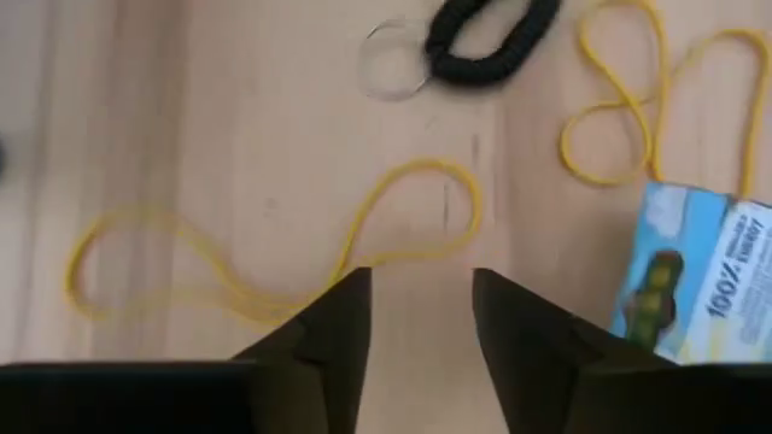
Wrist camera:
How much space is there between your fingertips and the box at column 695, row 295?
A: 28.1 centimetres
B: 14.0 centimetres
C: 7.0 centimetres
C
